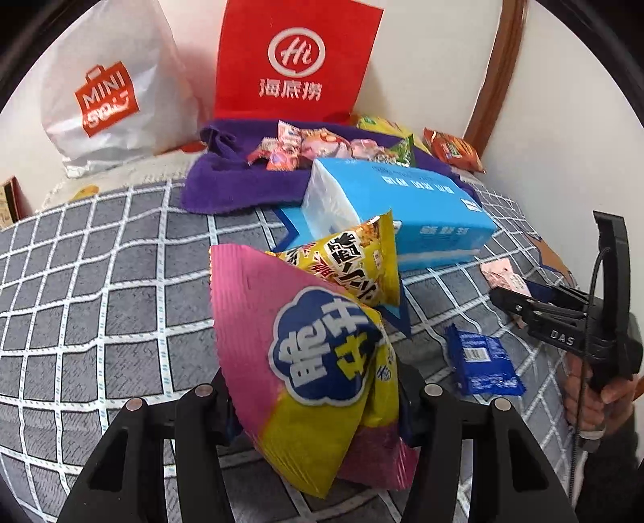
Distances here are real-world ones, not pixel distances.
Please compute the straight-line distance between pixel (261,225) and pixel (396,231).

107 millimetres

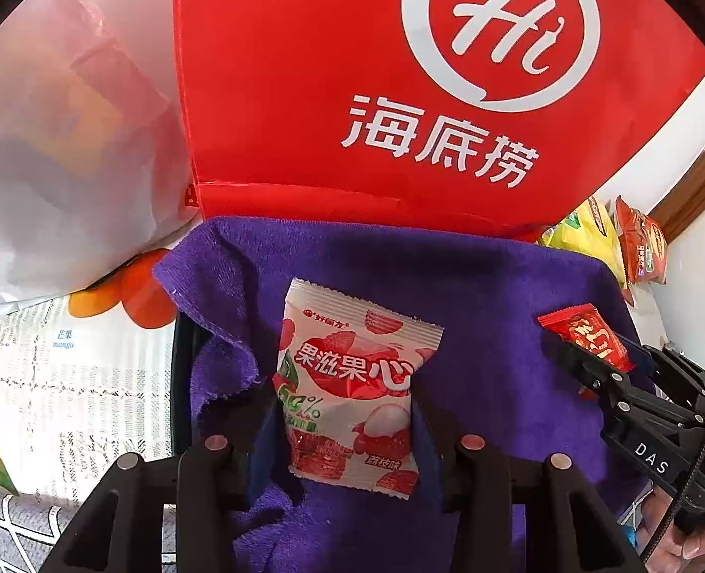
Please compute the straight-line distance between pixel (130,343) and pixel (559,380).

273 millimetres

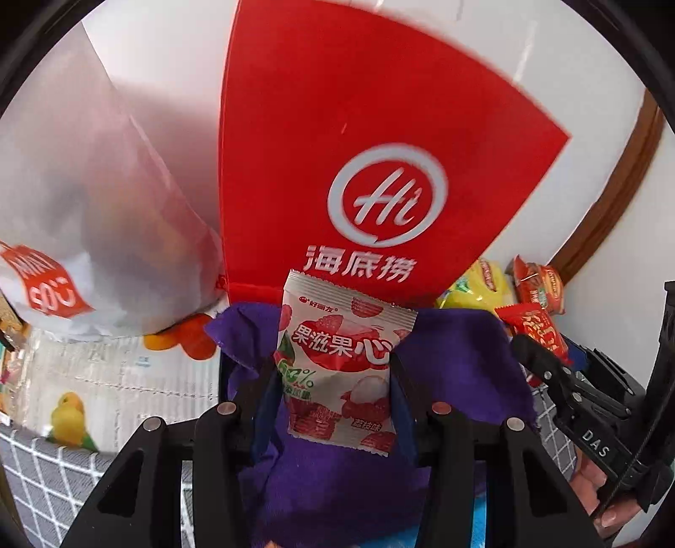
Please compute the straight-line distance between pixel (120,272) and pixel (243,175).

106 millimetres

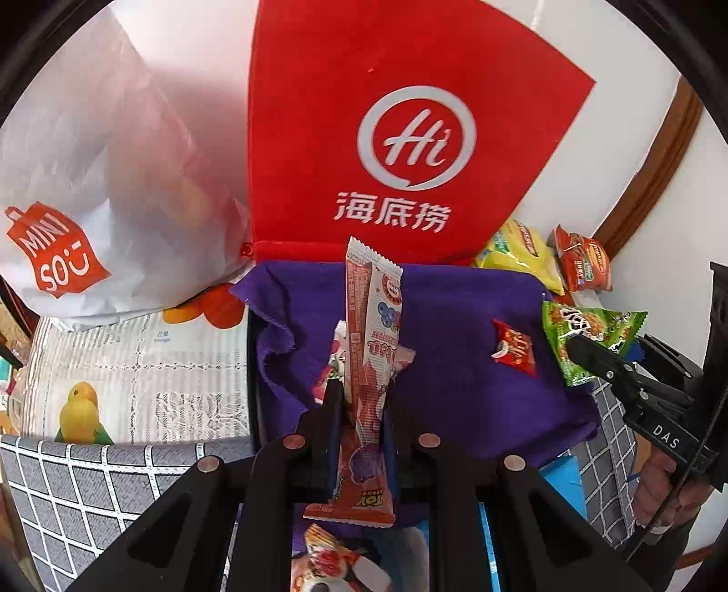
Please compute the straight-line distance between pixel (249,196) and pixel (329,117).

81 millimetres

